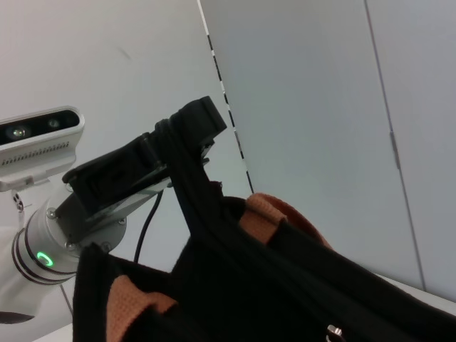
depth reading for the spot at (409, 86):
0.54 m
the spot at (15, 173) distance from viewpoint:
0.29 m
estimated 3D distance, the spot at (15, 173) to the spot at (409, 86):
0.45 m
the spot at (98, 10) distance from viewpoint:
0.79 m
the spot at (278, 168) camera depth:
0.85 m
